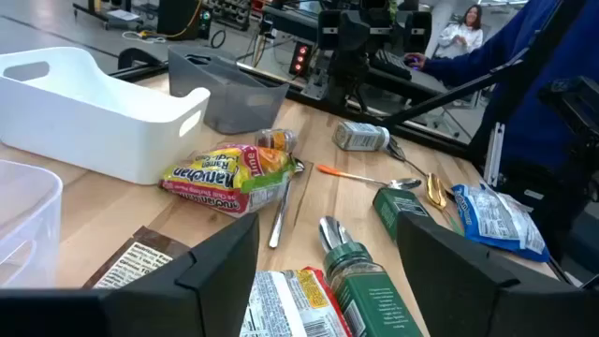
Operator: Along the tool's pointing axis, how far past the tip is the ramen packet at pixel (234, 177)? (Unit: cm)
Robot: Looks like 18.3 cm.
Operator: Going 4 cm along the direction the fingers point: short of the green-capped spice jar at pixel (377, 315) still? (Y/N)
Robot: Y.
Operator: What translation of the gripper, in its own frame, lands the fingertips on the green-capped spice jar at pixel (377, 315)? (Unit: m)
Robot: Move the gripper 0.045 m to the right, 0.118 m down and 0.075 m forward.
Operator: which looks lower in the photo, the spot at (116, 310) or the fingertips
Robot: In the photo, the spot at (116, 310) appears lower than the fingertips.
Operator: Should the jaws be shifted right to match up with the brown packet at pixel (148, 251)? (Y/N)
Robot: N.
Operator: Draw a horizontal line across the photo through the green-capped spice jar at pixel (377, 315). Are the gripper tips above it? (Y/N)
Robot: Y.
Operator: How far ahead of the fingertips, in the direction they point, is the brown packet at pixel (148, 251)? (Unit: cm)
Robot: Roughly 11.2 cm ahead of the tips.
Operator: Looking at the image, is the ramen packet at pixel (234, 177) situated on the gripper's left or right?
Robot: Hmm, left.
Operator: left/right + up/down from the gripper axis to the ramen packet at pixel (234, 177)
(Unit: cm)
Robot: The in-plane displacement from the gripper axis to the ramen packet at pixel (234, 177) amounts to 7.8 cm to the left and 5.3 cm down.
